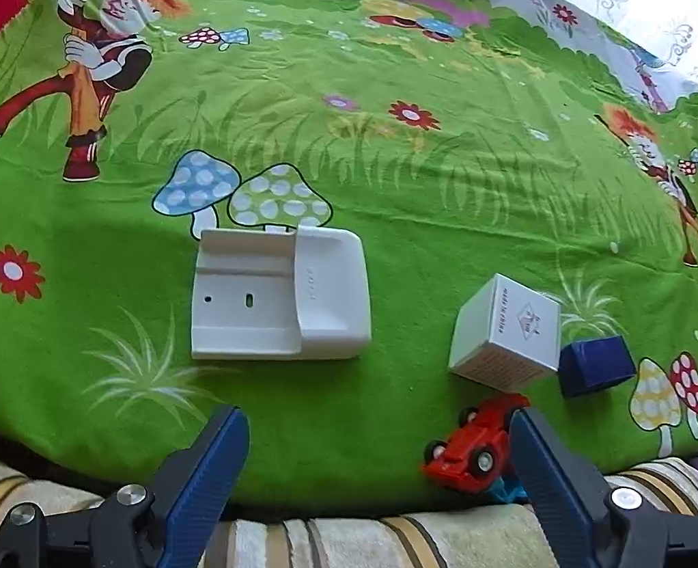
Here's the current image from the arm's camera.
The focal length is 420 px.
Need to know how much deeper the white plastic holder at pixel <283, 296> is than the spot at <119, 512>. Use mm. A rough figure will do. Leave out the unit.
141
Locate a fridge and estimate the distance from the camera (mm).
Not in view.
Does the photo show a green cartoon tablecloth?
Yes.
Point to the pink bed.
Not in this picture.
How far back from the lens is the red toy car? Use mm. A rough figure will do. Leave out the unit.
163
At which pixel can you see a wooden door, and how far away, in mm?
No wooden door in view.
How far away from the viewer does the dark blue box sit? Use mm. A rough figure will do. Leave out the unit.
204
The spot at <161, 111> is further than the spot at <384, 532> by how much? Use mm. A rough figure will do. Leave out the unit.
109
